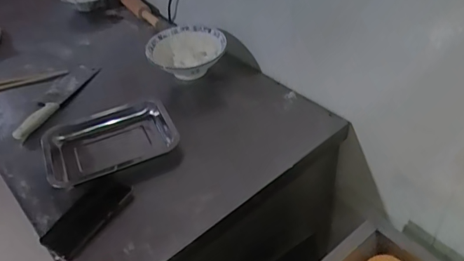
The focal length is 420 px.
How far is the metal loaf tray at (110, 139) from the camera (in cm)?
84.1
